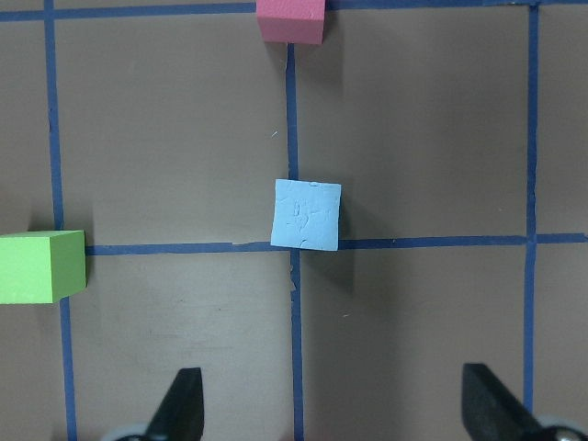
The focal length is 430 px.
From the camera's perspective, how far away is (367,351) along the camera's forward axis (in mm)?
442

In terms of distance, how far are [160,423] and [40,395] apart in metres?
0.430

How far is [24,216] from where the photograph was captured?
438 millimetres

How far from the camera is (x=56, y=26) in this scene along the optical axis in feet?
1.399

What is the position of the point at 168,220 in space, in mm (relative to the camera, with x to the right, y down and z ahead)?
(-131, -2, 437)

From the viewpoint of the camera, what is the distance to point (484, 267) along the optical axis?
1.429ft

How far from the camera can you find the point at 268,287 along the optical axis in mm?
440

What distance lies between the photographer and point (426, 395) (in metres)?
0.444

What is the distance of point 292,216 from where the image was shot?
375 millimetres

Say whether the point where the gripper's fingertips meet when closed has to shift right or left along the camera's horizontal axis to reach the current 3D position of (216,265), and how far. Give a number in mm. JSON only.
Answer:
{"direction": "left", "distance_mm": 95}

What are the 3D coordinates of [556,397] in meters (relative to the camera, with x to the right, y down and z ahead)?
(0.271, 0.183, 0.442)

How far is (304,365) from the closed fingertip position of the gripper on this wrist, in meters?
0.298

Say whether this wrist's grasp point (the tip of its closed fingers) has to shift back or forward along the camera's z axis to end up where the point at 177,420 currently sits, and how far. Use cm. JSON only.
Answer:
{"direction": "back", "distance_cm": 4.3}

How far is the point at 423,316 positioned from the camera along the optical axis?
1.441ft

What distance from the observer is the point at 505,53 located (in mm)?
423

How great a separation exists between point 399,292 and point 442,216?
8.9 cm

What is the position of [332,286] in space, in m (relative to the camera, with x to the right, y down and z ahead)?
(0.037, 0.066, 0.439)

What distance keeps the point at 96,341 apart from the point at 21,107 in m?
0.252

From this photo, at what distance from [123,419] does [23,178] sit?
0.271 meters

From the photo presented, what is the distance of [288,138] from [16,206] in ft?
0.945

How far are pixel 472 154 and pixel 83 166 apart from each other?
395 millimetres

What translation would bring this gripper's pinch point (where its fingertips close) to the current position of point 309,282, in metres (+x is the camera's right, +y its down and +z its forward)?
(0.001, 0.005, 0.278)
